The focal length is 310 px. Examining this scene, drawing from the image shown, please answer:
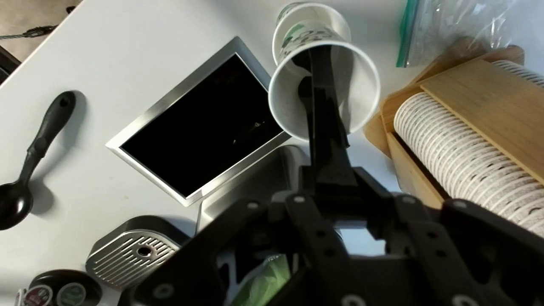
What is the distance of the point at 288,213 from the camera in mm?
116

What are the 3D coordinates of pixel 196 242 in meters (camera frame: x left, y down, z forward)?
(0.025, 0.028, 0.098)

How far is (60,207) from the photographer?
590 millimetres

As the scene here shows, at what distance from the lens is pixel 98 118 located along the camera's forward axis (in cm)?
49.6

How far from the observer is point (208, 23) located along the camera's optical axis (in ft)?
1.413

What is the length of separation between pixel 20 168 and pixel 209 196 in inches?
12.62

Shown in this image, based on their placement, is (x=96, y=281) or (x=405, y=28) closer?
(x=405, y=28)

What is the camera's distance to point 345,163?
0.160 meters

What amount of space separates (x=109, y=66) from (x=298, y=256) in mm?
454

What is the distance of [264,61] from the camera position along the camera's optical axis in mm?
468

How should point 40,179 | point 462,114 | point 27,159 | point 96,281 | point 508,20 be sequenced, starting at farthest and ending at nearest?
point 96,281, point 40,179, point 27,159, point 508,20, point 462,114

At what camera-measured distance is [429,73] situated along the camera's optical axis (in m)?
0.485

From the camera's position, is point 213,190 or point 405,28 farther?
point 213,190

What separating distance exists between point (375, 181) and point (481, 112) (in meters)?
0.312

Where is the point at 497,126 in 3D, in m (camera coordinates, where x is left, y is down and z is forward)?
(-0.248, -0.030, 0.348)

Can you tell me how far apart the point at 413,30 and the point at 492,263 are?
432 mm

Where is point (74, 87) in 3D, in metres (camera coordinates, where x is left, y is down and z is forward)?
(0.298, -0.099, 0.465)

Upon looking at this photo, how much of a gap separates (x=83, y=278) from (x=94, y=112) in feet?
1.340

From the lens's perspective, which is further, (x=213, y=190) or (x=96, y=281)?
(x=96, y=281)

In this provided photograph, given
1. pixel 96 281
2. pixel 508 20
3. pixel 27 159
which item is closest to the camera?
pixel 508 20

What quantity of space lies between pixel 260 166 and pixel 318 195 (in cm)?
42.1

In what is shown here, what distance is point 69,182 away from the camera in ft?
1.834

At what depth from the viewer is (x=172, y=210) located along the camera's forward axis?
0.620 meters
